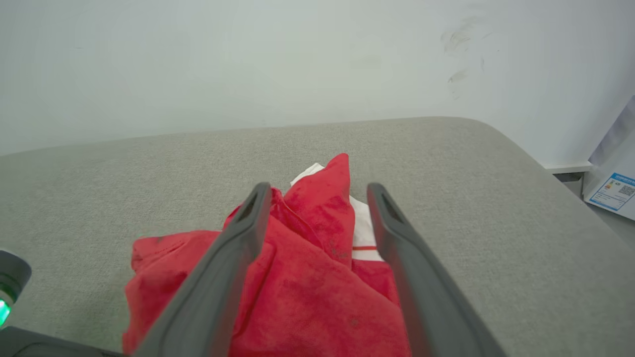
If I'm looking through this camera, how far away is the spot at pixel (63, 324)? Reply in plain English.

The distance between the lens and the spot at pixel (63, 324) is 194 millimeters.

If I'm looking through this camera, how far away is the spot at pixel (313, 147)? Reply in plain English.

The distance between the lens and the spot at pixel (313, 147) is 378 millimeters.

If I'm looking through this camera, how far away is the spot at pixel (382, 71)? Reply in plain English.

The distance between the lens and the spot at pixel (382, 71) is 549 millimeters.

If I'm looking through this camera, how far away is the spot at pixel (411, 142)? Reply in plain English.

The distance between the lens and the spot at pixel (411, 142) is 378 millimeters.

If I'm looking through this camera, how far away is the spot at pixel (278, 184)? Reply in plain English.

The distance between the lens and the spot at pixel (278, 184) is 308 millimeters.

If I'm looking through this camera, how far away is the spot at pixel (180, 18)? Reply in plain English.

The distance between the lens and the spot at pixel (180, 18) is 478 millimeters.

